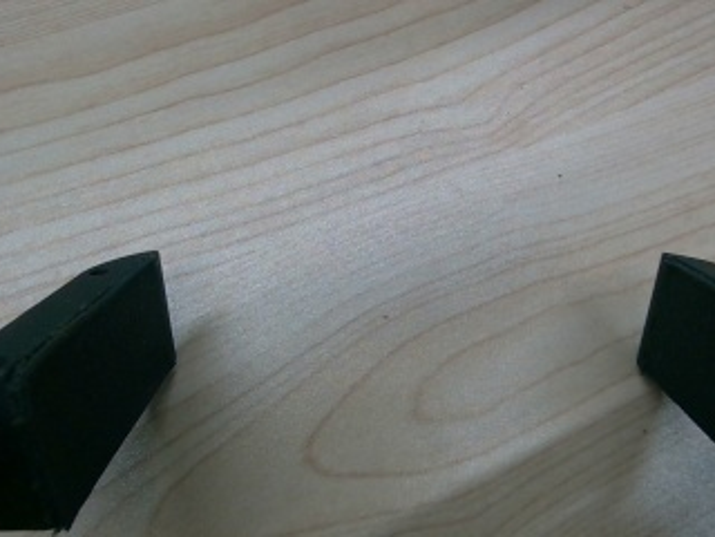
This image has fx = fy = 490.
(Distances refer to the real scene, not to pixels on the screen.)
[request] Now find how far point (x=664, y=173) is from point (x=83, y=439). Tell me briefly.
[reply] The distance is about 14.4 cm.
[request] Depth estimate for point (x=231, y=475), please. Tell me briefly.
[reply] Close to 9.8 cm.
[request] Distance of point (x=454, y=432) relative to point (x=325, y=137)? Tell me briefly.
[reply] ~8.3 cm
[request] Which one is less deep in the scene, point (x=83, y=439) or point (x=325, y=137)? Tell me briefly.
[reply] The closer one is point (x=83, y=439).
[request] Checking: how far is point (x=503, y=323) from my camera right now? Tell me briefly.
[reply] Around 11.1 cm.
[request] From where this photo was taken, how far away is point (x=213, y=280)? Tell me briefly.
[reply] Maybe 11.5 cm.
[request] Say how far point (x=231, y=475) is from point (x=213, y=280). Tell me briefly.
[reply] approx 4.3 cm
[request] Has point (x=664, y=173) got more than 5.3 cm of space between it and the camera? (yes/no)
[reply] yes
